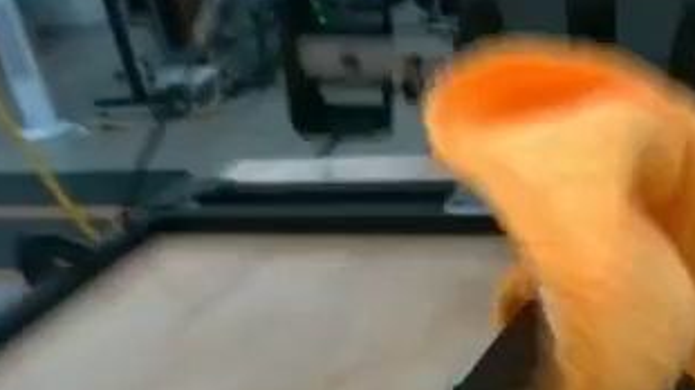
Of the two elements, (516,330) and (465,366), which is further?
(465,366)

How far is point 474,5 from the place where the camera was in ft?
0.666

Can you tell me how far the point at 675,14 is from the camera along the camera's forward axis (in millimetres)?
198

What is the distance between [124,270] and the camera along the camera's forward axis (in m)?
0.656

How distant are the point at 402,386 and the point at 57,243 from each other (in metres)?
0.369

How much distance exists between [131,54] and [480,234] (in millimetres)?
4354

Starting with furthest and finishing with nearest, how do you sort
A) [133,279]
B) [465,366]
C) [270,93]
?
[270,93] → [133,279] → [465,366]

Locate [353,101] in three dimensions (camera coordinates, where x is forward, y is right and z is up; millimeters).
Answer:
(243, 3, 30)

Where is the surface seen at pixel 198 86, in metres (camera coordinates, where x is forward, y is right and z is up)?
(4.480, -0.833, 0.629)

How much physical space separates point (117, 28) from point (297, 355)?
436.8cm

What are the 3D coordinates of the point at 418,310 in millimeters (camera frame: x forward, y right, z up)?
(500, 50, -80)

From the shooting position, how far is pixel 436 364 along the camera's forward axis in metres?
0.438

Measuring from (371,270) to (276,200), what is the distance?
0.547 ft

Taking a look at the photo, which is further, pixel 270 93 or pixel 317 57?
pixel 270 93

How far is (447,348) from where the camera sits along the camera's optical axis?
1.486 ft

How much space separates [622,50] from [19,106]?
508.2 centimetres

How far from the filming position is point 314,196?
2.280ft

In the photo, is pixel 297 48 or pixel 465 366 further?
pixel 465 366

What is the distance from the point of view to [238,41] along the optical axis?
16.025ft

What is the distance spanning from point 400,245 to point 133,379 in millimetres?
219

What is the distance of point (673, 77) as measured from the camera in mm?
204

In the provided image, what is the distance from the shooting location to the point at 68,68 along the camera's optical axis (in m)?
5.223

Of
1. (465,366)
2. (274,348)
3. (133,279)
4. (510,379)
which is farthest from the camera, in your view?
(133,279)
